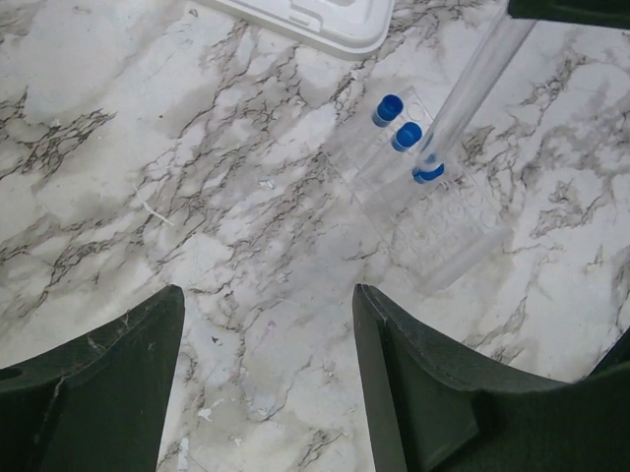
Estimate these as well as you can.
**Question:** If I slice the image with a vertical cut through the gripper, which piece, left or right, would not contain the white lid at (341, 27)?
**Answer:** left

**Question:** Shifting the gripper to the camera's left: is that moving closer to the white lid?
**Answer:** no

